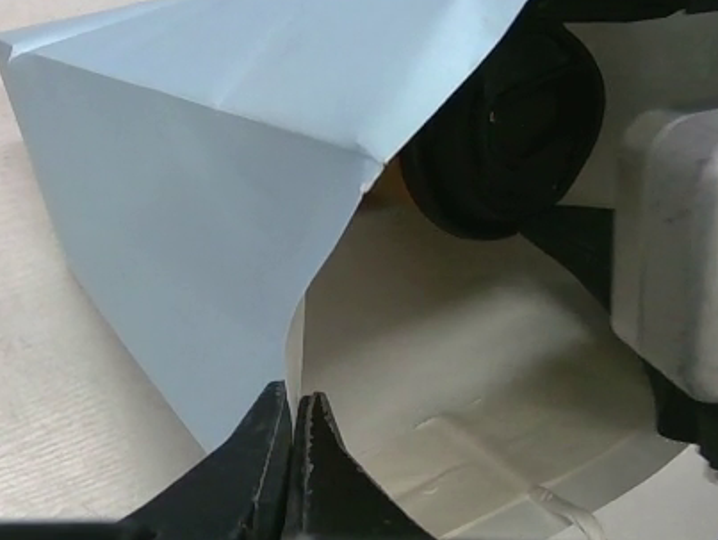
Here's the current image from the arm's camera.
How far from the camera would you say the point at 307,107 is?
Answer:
roughly 12.9 centimetres
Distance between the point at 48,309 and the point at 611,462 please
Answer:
roughly 26.2 centimetres
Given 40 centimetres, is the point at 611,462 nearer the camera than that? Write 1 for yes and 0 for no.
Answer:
1
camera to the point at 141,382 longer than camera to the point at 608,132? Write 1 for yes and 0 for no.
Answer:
1
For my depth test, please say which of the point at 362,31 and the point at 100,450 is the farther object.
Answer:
the point at 100,450
